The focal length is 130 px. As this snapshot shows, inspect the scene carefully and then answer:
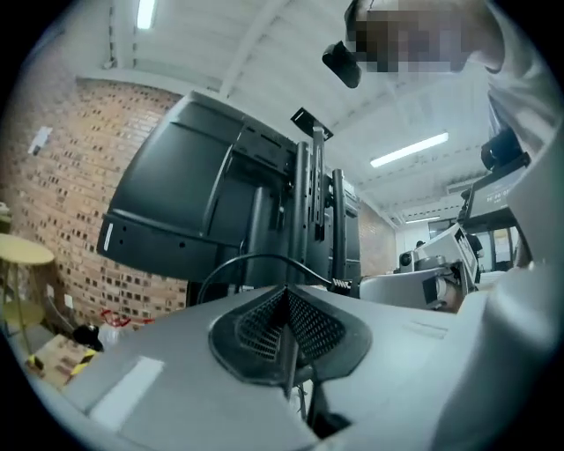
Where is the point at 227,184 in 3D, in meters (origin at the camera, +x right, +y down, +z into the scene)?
(-0.170, -0.116, 0.373)

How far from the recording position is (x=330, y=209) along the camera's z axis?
22.99 inches

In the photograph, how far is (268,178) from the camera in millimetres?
402

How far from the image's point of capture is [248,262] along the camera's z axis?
354mm

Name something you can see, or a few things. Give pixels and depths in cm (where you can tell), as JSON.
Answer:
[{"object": "stand", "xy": [313, 220], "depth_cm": 44.5}, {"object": "cable", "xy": [258, 255]}]

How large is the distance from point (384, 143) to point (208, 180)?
2.351 m

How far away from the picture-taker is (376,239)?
292.1cm

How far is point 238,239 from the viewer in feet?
1.196

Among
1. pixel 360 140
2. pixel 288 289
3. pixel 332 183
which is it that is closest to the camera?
pixel 288 289

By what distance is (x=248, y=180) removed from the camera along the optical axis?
0.414 meters

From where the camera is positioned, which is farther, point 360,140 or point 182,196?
point 360,140

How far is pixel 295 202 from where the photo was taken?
1.223 ft

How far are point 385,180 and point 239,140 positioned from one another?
9.769 feet

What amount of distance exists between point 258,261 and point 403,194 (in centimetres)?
381.4

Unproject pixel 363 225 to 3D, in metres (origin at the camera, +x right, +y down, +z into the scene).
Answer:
(1.674, 0.041, 2.577)

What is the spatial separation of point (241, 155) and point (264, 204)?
0.526 ft

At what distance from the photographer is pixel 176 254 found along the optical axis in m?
0.262

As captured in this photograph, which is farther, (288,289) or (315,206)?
(315,206)
